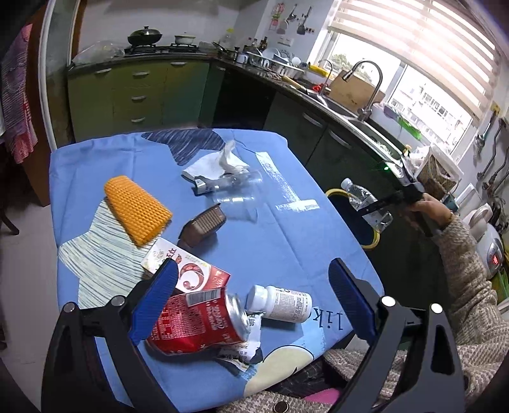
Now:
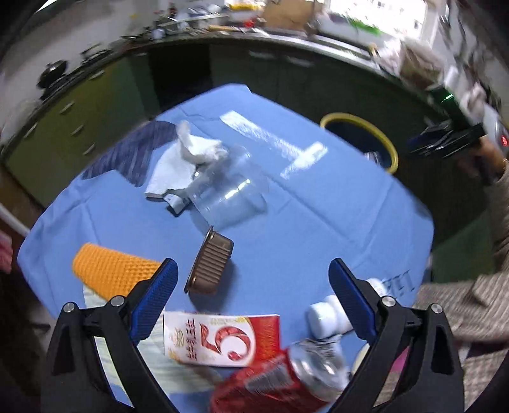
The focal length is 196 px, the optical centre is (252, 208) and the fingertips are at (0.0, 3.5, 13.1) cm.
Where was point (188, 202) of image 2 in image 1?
[208, 191]
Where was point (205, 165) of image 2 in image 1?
[231, 174]
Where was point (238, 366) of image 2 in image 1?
[186, 292]
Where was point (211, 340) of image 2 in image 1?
[179, 267]
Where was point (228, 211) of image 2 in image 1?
[230, 208]
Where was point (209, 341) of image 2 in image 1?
[177, 267]
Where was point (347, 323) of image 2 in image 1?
[272, 310]
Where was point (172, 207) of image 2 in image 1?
[197, 188]
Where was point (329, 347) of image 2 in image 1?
[251, 316]
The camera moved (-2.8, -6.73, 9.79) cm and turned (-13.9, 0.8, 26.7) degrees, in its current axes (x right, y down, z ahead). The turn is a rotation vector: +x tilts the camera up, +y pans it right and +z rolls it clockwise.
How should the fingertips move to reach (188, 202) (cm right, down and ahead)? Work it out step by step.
Same point in image 1: (208, 191)
Lens distortion: small
Without the rotation = (208, 191) rotated by (13.9, -0.8, -26.7) degrees = (189, 167)
Parallax in y = 167 - 202 = -35 px
Pixels from centre = 167 - 208 = -41 px
Depth = (focal length * move down - pixels from centre * move ahead) / parallax = (196 * (-6.73) - (-41) * 9.79) / (-35) = (-1319.08 - (-401.39)) / (-35) = -917.69 / (-35) = 26.2 cm
Right of the camera: about -9.0 cm
Down from the camera: about -0.8 cm
Offset = (right, down, depth) - fingertips = (-9.0, -0.8, 26.2) - (0.0, 3.5, 13.1) = (-9.0, -4.3, 13.1) cm
Would the fingertips close on that exact spot? no
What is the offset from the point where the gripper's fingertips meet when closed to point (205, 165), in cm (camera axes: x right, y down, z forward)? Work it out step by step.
Same point in image 1: (231, 174)
Lens distortion: small
Without the rotation = (231, 174) rotated by (13.9, -0.8, -26.7) degrees = (201, 139)
Parallax in y = 139 - 165 = -26 px
Pixels from centre = 139 - 208 = -69 px
Depth = (focal length * move down - pixels from centre * move ahead) / parallax = (196 * (-6.73) - (-69) * 9.79) / (-26) = (-1319.08 - (-675.51)) / (-26) = -643.57 / (-26) = 24.8 cm
Right of the camera: about -6.2 cm
Down from the camera: about -5.6 cm
Offset = (right, down, depth) - fingertips = (-6.2, -5.6, 24.8) - (0.0, 3.5, 13.1) = (-6.2, -9.1, 11.7) cm
Would the fingertips close on that exact spot? no
